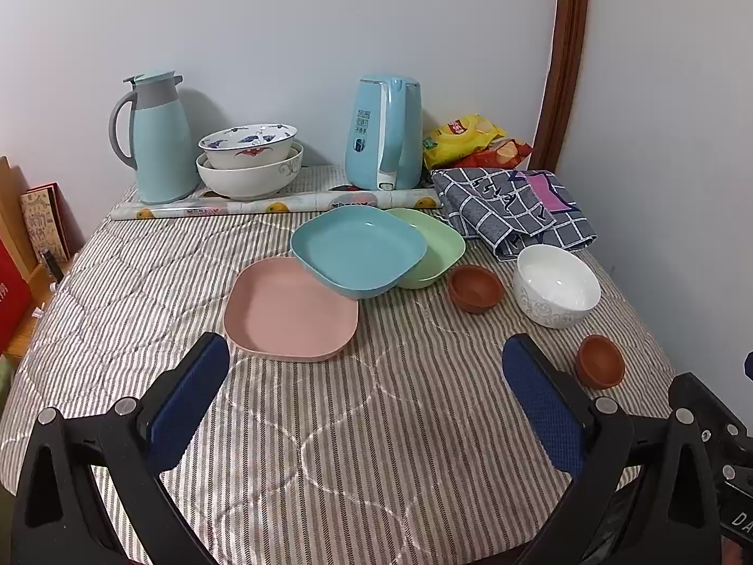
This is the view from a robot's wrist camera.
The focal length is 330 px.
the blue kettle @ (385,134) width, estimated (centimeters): 12.9
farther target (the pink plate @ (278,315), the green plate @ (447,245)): green plate
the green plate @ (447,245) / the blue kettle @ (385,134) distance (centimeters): 19.0
